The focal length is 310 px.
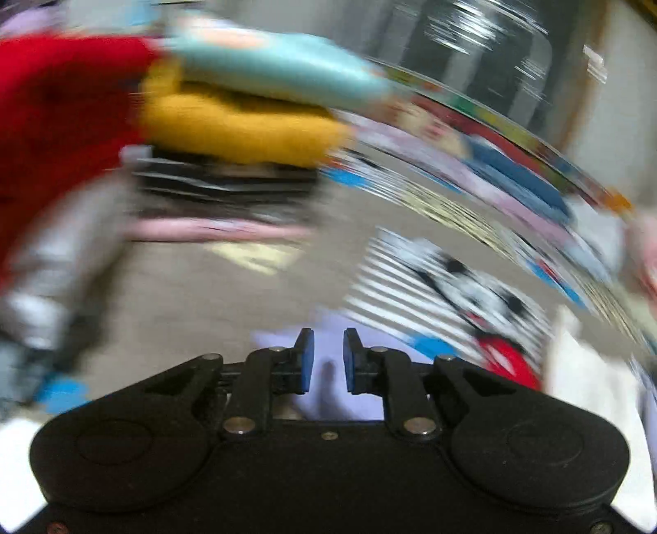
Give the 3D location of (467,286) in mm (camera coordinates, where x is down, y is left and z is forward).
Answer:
(30, -187, 388)

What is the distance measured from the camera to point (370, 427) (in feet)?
0.202

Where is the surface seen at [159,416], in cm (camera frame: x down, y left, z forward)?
(3.5, 4.0, 5.7)

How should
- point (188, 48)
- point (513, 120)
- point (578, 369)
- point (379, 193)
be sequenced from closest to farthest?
point (188, 48)
point (578, 369)
point (379, 193)
point (513, 120)

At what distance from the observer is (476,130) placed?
134.9 centimetres

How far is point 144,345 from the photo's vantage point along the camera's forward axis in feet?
0.530

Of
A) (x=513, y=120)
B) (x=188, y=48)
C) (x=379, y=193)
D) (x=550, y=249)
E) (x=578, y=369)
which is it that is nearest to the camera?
(x=188, y=48)

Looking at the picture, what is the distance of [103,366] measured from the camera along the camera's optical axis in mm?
136

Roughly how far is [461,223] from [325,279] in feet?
1.532

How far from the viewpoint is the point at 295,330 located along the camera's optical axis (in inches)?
8.79

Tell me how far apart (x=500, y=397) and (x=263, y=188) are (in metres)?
0.259

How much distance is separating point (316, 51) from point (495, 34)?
5.438 ft

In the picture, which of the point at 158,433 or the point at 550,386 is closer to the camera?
the point at 158,433

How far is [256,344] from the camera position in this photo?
0.653 feet

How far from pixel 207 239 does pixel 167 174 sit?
0.252 feet

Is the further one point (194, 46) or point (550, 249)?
point (550, 249)

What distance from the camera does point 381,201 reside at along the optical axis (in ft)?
1.864

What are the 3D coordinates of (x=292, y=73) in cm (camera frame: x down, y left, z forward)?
(-15.0, 3.0, 20.6)

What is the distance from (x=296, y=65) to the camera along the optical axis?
8.03 inches

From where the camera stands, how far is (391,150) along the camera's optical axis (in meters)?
1.081

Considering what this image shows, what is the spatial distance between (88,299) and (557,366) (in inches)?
17.10

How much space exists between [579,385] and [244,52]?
1.558 ft

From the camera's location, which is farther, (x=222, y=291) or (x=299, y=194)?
(x=299, y=194)
